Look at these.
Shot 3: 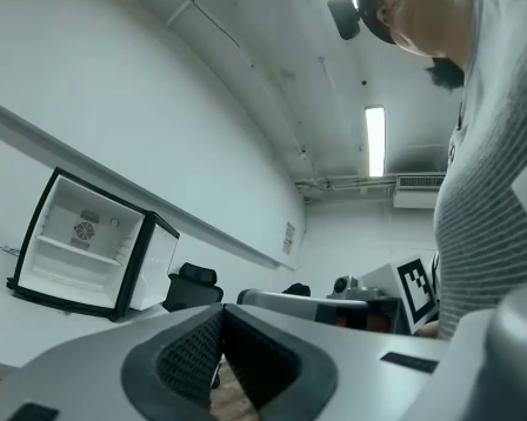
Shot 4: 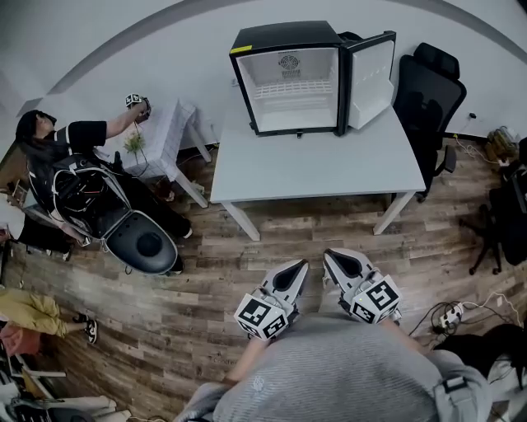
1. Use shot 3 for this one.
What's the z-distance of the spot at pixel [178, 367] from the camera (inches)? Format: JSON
{"value_in": 2.2}
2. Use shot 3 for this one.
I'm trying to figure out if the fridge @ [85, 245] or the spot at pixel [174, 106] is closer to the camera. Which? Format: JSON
{"value": "fridge @ [85, 245]"}
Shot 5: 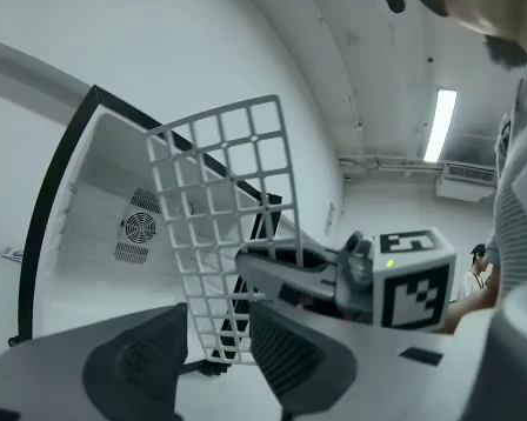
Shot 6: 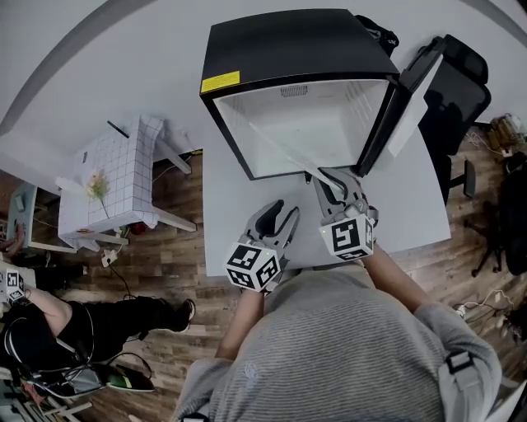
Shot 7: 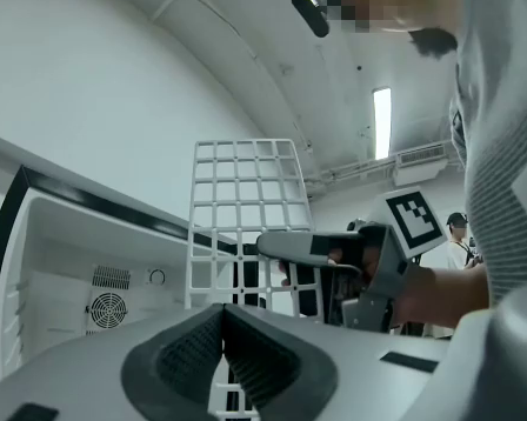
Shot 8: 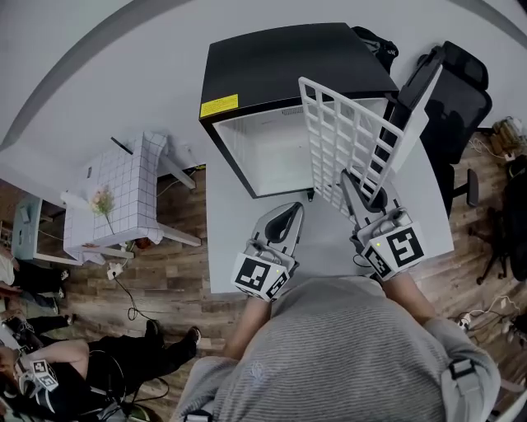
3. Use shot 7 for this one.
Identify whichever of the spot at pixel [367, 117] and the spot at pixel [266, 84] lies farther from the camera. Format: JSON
{"value": "spot at pixel [367, 117]"}
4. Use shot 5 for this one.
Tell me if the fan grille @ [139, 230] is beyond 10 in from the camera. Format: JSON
{"value": true}
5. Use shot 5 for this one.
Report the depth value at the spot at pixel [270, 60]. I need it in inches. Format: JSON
{"value_in": 54.7}
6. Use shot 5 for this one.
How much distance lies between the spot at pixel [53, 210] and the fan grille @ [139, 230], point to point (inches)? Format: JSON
{"value_in": 10.8}
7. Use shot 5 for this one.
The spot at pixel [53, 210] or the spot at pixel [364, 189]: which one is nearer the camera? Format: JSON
{"value": "spot at pixel [53, 210]"}
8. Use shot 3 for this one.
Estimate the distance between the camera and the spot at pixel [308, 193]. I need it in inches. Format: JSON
{"value_in": 157.5}
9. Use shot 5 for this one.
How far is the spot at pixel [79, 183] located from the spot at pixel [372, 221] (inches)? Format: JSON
{"value_in": 161.9}
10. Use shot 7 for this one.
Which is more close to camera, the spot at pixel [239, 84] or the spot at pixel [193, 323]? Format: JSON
{"value": "spot at pixel [193, 323]"}
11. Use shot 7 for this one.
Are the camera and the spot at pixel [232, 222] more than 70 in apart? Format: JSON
{"value": false}
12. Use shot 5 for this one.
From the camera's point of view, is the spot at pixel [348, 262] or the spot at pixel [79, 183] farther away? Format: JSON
{"value": "spot at pixel [79, 183]"}
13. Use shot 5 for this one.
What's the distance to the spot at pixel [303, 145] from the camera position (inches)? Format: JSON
{"value_in": 77.8}
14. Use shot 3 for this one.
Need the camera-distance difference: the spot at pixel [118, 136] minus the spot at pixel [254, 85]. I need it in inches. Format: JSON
{"value_in": -41.8}
